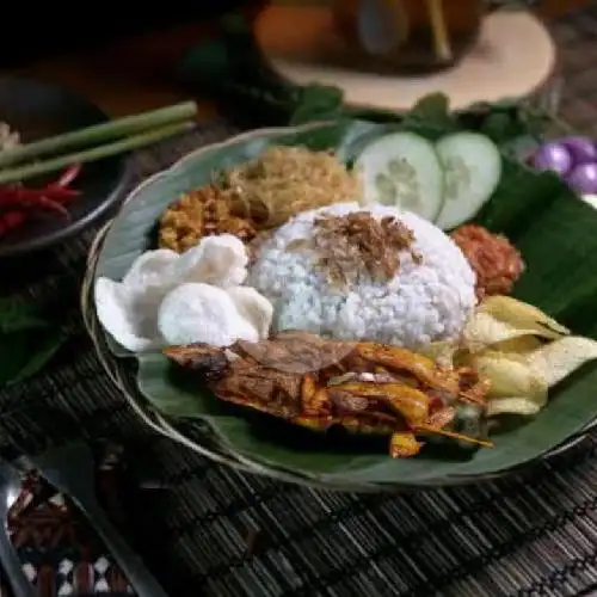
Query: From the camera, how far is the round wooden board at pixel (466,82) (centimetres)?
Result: 112.0cm
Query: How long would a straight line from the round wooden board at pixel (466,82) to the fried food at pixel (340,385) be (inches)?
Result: 15.7in
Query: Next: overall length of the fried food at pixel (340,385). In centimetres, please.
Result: 14.3cm
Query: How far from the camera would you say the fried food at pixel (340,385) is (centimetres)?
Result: 77.3cm
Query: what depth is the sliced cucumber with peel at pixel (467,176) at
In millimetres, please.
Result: 921mm
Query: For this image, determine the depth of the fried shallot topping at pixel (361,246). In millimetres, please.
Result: 839mm
